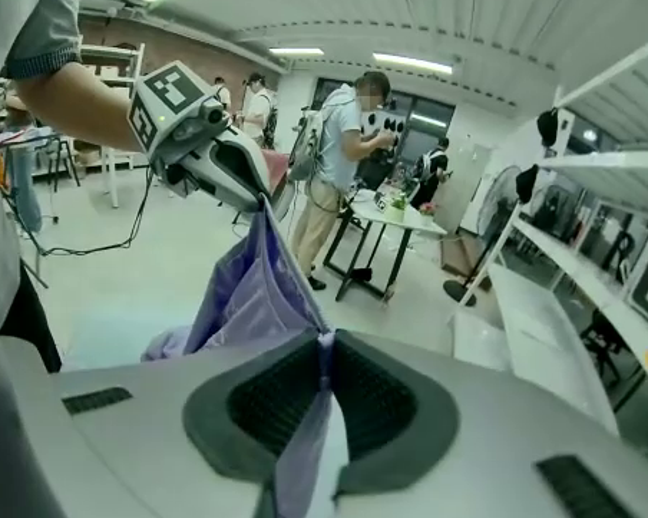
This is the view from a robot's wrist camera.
Which has the larger depth value, the spot at pixel (346, 264) or the spot at pixel (177, 139)?
the spot at pixel (346, 264)

how far is the spot at pixel (169, 135) from the spot at pixel (518, 182) in real life
1.71 m

What depth does the camera see the spot at pixel (518, 182) at?
1.06 m

Distance between the spot at pixel (177, 139) and the spot at pixel (346, 264) please
1.98 m

